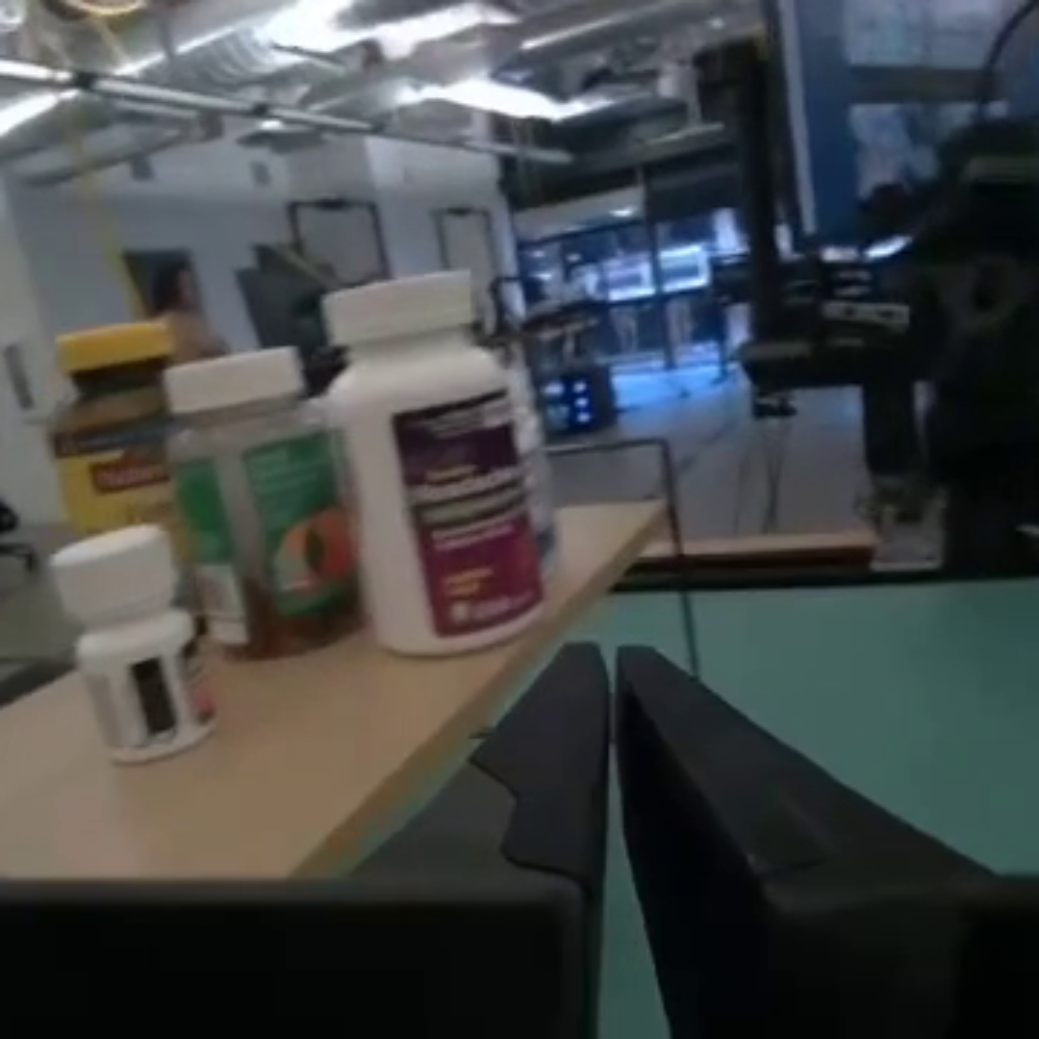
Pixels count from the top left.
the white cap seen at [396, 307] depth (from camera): 308 millimeters.
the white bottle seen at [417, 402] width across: 58 millimeters.
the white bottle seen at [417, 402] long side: 127 millimeters.
